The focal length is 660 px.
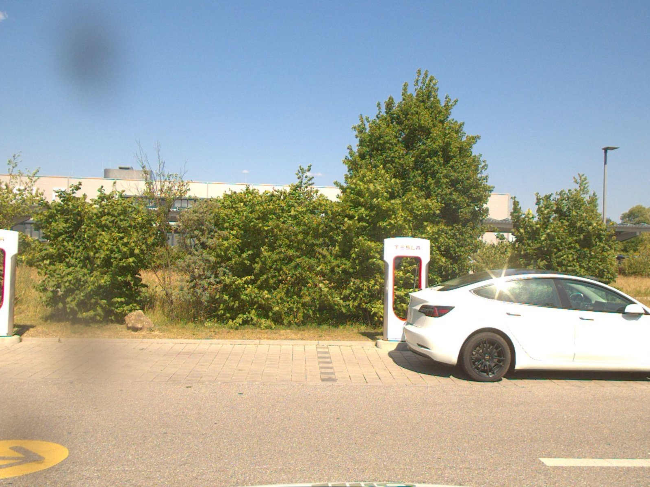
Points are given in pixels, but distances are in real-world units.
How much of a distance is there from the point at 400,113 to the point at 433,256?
4803 mm

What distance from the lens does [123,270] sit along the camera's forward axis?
1368cm

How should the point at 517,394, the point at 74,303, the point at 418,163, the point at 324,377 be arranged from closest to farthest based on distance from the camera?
1. the point at 517,394
2. the point at 324,377
3. the point at 74,303
4. the point at 418,163

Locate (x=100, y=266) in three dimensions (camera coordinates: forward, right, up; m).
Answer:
(13.25, -4.53, -0.45)

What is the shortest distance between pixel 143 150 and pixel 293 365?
6405mm

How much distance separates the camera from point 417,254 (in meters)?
11.2

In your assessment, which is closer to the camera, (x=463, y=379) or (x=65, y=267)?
(x=463, y=379)

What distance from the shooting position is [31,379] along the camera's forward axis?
8.39 meters

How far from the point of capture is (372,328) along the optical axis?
43.8 feet

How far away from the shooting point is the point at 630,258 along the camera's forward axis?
34.7m

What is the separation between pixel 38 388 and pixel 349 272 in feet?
24.6

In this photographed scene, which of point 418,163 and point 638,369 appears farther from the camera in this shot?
point 418,163

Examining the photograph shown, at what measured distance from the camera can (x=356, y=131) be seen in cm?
1730

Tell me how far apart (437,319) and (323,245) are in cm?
527

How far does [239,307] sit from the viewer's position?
13829 millimetres

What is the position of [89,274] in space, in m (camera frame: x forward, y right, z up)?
(13.02, -4.66, -0.59)

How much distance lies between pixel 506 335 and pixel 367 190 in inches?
210

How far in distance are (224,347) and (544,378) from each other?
5023 mm

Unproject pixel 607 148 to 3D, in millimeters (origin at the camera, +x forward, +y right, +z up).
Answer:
(23191, 10001, 3225)

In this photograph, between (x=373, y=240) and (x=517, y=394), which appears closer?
(x=517, y=394)

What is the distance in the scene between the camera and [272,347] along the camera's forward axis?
36.1ft

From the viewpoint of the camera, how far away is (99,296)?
13249 millimetres

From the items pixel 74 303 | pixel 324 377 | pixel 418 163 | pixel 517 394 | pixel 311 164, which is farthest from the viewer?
pixel 311 164
